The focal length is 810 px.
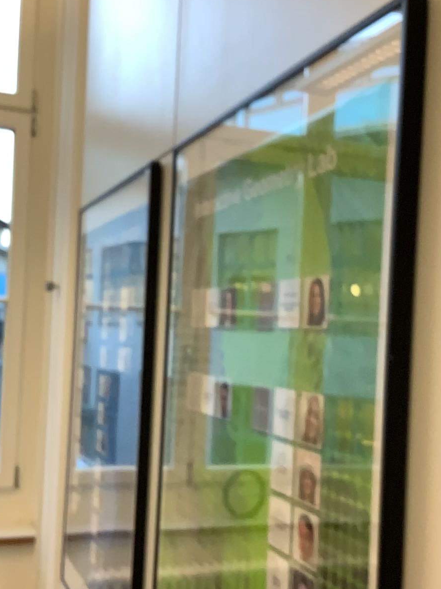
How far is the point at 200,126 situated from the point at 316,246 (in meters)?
0.64

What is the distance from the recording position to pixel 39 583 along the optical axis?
3049 mm

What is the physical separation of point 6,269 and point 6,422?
0.67 m

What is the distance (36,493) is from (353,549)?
8.28 feet

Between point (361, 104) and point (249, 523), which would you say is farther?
point (249, 523)

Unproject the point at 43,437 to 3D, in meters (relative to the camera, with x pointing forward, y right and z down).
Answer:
(2.97, -0.65, 0.53)

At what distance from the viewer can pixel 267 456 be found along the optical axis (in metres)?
1.28

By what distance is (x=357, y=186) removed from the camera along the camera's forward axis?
42.1 inches

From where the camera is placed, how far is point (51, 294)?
2.91 m

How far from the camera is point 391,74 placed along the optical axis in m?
1.02

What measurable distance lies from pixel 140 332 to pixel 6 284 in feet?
5.80

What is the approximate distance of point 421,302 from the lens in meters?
0.97

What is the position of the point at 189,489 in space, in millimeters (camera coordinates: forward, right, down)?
(1609, -62, 391)

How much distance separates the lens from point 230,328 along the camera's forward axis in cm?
145

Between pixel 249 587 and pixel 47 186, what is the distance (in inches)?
87.8

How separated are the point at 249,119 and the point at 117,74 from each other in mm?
1073

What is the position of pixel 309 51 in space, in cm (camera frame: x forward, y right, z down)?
(126, 14, -37)

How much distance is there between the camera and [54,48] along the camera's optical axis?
10.6 ft

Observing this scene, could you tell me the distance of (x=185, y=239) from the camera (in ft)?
5.66
